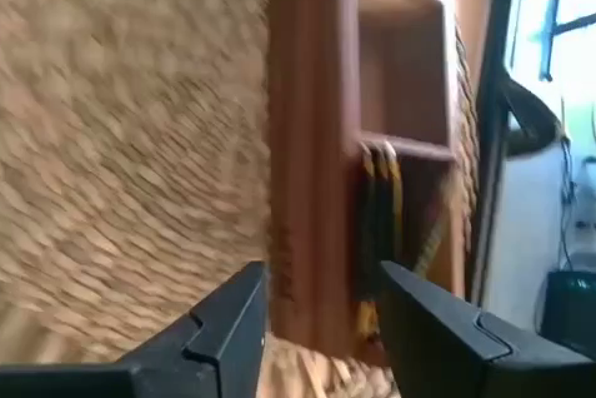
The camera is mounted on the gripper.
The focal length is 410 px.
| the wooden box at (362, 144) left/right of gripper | right |
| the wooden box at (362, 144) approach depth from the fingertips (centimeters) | 6 |
